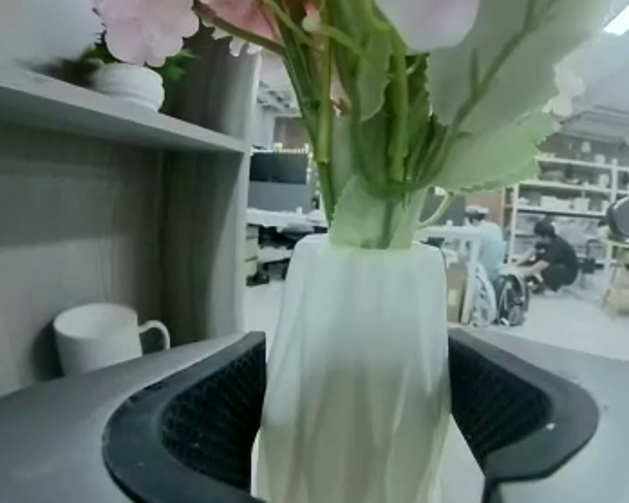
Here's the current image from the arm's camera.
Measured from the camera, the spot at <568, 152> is 2.937 m away.
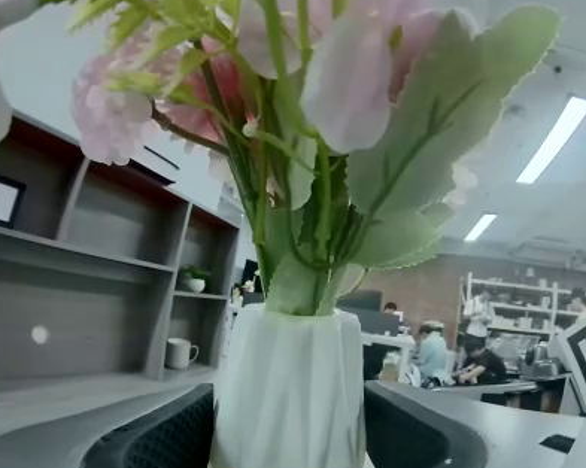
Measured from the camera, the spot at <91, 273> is 0.489 m away.
